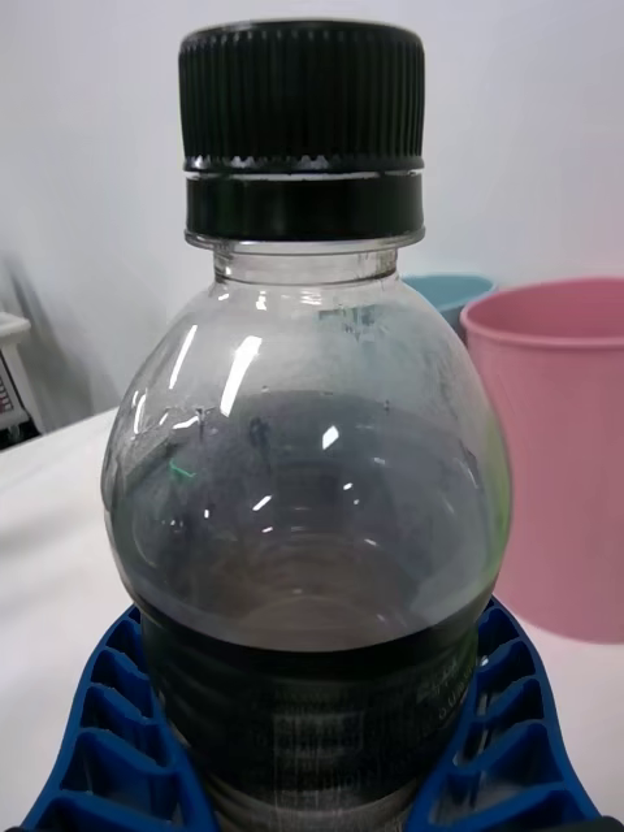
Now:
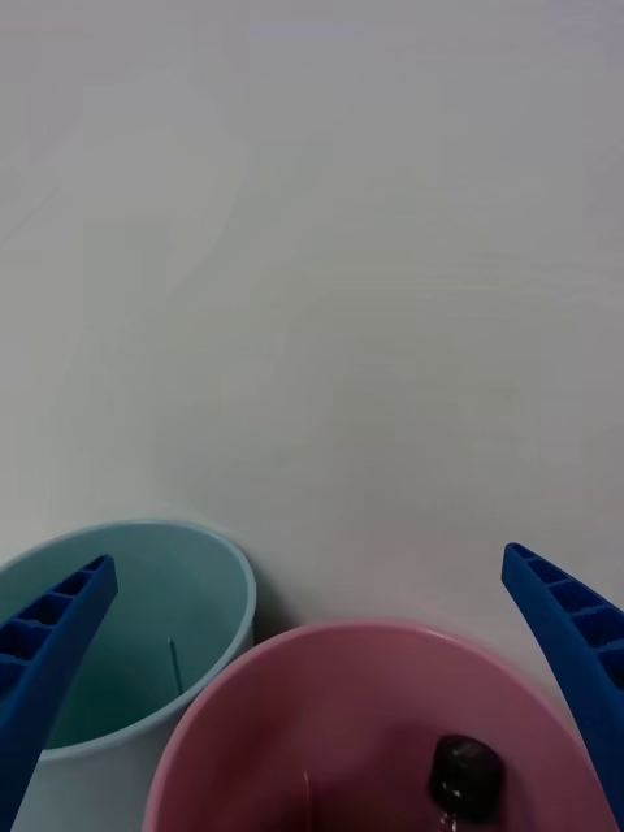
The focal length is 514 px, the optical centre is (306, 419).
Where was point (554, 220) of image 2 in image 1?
out of view
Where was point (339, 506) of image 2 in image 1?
[558, 212]
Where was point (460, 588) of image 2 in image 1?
out of view
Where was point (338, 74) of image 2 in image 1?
out of view
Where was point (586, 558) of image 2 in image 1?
out of view
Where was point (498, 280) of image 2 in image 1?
out of view
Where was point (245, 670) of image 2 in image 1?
[500, 297]
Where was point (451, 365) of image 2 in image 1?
out of view
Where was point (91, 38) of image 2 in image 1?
out of view
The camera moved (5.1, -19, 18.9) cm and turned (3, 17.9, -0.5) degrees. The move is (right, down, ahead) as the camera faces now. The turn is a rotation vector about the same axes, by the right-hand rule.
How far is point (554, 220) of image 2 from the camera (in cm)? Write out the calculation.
Match in image 1: out of view, so can't triangulate
Estimated depth ≈ 17.3 cm
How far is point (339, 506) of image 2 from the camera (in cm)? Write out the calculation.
Match in image 1: (558, 212)
Lens distortion: small
With the camera's turn undone = (558, 212) rotated by (-3, -17.9, 0.5) degrees = (379, 261)
Disparity in y = 261 - 506 = -245 px
Pixels from centre = 261 - 419 = -158 px
Depth = (focal length × move down - pixels from centre × move ahead) / disparity = (514 × (-19) - (-158) × 18.9) / (-245) = (-9766 - (-2986.2)) / (-245) = -6779.8 / (-245) = 27.7 cm
